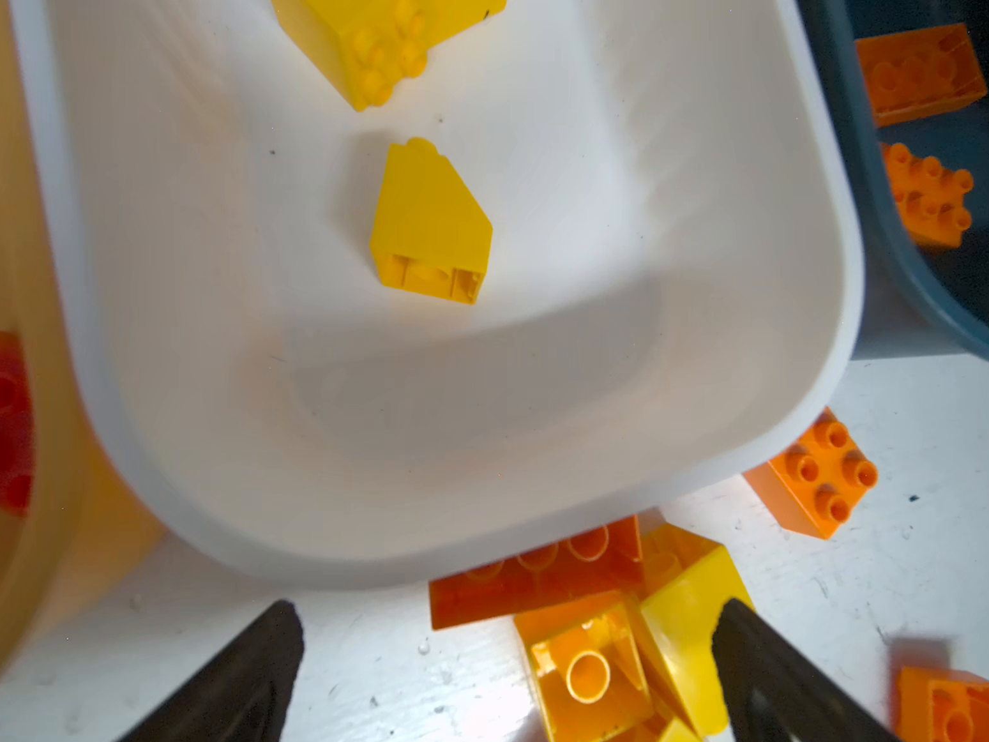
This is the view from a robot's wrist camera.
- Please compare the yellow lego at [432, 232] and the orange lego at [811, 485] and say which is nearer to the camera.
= yellow lego
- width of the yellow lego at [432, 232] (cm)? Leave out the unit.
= 3.1
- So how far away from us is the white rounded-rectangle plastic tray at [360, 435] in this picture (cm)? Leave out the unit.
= 13.7
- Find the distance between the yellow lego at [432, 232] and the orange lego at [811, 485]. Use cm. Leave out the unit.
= 14.4
